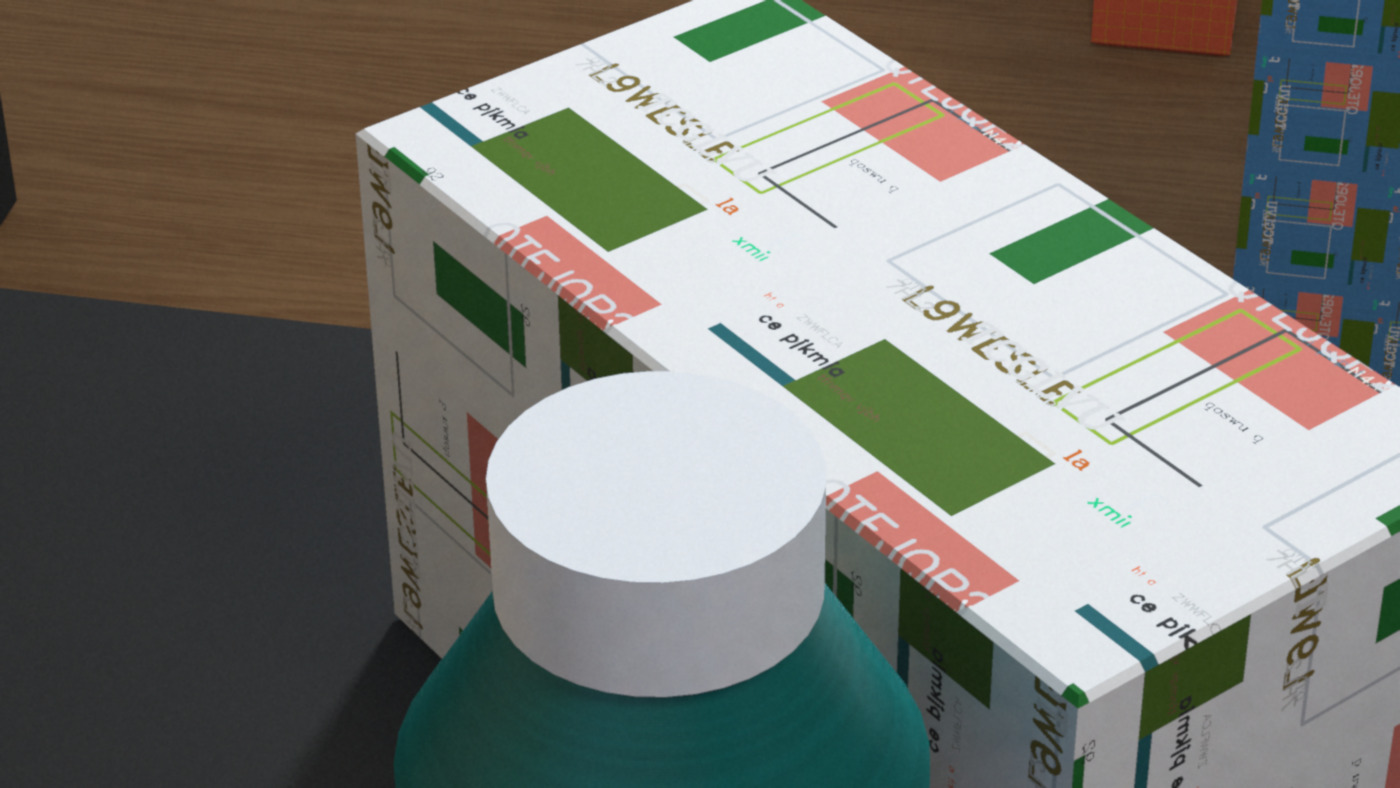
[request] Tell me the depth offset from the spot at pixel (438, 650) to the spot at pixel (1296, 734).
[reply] Depth difference is -92 mm.
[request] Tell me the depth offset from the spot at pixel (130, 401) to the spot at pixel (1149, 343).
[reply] Depth difference is -121 mm.
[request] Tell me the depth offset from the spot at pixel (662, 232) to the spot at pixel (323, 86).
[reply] Depth difference is 1538 mm.
